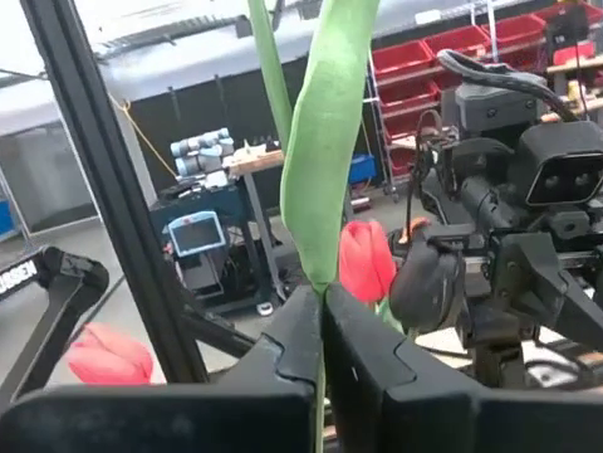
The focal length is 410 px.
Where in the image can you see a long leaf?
[332, 140]

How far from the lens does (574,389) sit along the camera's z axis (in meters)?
0.485

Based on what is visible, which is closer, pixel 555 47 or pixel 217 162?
pixel 217 162

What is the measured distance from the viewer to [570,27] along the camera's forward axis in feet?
11.922

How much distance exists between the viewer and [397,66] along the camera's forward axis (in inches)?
152.55

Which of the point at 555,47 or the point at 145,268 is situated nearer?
the point at 145,268

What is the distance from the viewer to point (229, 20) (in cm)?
389.0

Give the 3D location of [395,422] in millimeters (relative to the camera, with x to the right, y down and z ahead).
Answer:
(13, 27, 55)

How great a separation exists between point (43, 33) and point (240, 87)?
3.911m

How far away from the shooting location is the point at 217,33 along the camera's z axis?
155.38 inches

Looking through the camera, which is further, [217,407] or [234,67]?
[234,67]

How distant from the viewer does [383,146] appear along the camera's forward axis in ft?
13.042

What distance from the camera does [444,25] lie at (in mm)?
3802

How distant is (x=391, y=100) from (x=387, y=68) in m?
0.295

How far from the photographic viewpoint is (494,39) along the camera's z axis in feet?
12.303

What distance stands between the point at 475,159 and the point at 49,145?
169.96 inches

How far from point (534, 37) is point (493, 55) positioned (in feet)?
1.201

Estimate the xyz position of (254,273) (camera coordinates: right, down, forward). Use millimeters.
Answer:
(-320, 317, 2705)
